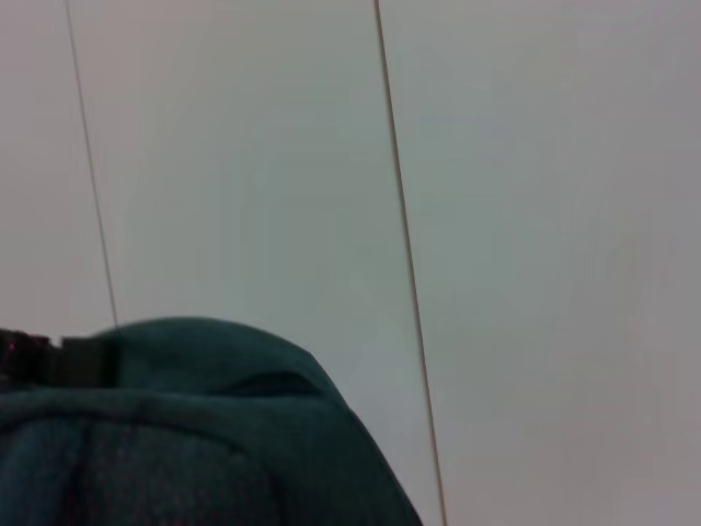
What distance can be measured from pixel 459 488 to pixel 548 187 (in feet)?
0.75

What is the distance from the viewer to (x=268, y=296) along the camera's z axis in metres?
0.58

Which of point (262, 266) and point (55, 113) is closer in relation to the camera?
point (262, 266)

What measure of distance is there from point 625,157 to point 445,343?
0.18 meters

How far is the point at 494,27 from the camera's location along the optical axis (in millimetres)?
447

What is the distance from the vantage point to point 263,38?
21.57 inches

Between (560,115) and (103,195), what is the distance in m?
0.46

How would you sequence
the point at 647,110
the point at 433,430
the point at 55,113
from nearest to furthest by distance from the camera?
1. the point at 647,110
2. the point at 433,430
3. the point at 55,113

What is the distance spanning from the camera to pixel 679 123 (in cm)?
39.7

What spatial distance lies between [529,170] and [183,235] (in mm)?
334

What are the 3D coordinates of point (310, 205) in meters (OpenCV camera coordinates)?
(-0.039, -0.049, 0.543)

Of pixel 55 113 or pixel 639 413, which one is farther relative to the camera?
pixel 55 113

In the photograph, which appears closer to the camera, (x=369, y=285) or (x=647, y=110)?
(x=647, y=110)

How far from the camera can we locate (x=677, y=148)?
0.40 meters

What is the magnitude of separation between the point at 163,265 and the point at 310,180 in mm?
195

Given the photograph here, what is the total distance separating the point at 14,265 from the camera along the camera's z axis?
782 mm

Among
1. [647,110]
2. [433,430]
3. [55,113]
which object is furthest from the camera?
[55,113]

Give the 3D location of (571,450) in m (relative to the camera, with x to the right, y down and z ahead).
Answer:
(0.143, 0.124, 0.446)

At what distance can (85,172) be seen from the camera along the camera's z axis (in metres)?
0.69

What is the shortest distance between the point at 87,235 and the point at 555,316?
19.46 inches

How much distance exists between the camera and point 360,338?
0.53 meters

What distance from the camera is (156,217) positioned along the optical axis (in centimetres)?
64.2

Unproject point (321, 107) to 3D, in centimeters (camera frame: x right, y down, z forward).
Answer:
(-2.9, -12.5, 52.6)
